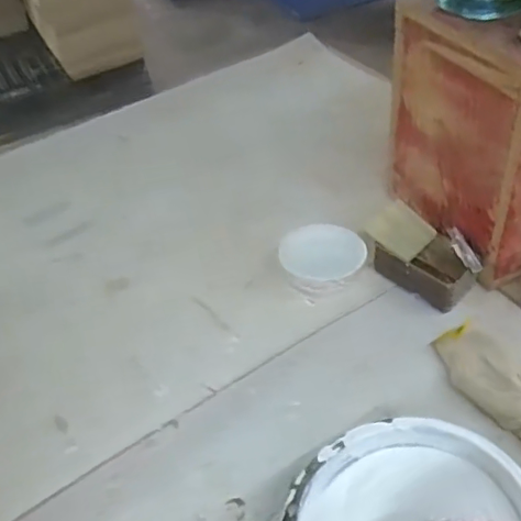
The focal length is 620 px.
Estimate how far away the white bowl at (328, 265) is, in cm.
84.1
